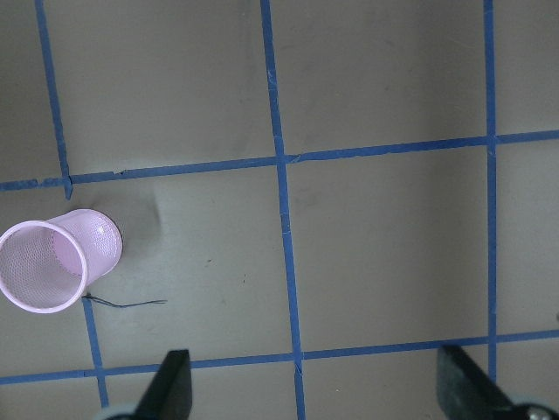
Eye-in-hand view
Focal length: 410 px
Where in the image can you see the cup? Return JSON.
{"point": [52, 262]}

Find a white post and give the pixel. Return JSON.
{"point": null}

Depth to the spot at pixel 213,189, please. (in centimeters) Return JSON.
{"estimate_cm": 46.7}

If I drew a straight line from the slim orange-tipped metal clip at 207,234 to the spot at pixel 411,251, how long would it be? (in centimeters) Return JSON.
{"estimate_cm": null}

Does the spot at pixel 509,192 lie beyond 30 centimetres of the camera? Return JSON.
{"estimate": true}

